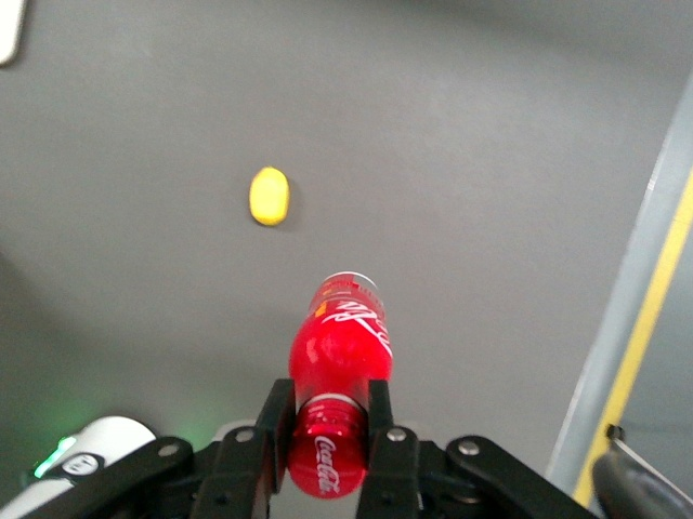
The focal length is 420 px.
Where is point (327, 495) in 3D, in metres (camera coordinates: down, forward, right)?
(0.073, 0.128, -0.008)

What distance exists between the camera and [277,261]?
0.642m

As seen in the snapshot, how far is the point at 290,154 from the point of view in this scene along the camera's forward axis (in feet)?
2.050

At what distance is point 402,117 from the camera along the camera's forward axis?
61.7 cm

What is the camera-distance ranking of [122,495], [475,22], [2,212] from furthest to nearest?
[2,212] → [475,22] → [122,495]

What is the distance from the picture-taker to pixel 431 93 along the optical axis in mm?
612

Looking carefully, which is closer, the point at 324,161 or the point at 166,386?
the point at 324,161

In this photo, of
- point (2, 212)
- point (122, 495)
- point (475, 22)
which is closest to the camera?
point (122, 495)

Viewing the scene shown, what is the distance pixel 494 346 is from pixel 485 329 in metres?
0.031

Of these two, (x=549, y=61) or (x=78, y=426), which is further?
(x=78, y=426)

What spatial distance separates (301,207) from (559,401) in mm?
508

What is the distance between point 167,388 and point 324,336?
58.9 centimetres

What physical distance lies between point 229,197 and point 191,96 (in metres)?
0.159

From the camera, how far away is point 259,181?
0.592m

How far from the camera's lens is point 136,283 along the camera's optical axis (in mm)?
650

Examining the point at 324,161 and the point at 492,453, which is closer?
the point at 492,453

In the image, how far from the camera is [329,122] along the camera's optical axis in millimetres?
619

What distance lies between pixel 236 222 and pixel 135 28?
320 millimetres

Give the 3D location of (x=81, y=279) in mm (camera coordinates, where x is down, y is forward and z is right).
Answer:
(31, 651, -425)

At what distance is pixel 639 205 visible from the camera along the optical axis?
0.623 metres

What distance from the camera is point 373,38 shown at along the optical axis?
60.6cm

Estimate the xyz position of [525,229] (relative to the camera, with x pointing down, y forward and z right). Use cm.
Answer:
(-4.5, 63.0, 26.3)

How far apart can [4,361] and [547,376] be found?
0.867m
